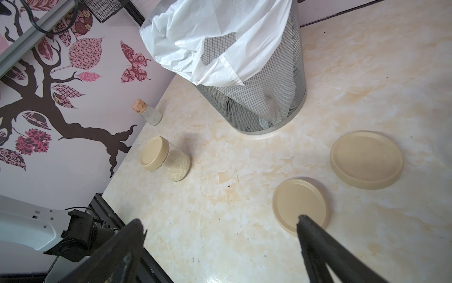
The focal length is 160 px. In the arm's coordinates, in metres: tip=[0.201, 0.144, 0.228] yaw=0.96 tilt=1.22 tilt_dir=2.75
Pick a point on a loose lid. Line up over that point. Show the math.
Loose lid: at (299, 205)
Where the gripper would land: (297, 258)
Gap right in the image ~ 0.026 m
Gap up in the image ~ 0.064 m
Image right, in the arm's axes = (cos(yaw), sin(yaw)) = (cos(0.96), sin(0.96)) = (0.574, 0.819)
Image up, in the arm's axes = (-sin(yaw), cos(yaw)) = (-0.819, 0.574)
Move = gap right * image right + gap up * image up = 0.026 * (0.574, 0.819) + 0.064 * (-0.819, 0.574) = (-0.037, 0.058) m
Goal = tip + move = (0.201, 0.144) + (-0.037, 0.058) = (0.164, 0.202) m
Distance to move = sqrt((-0.037)**2 + 0.058**2) = 0.069 m
Lined up already (within 0.02 m)? 0.069 >= 0.02, so no
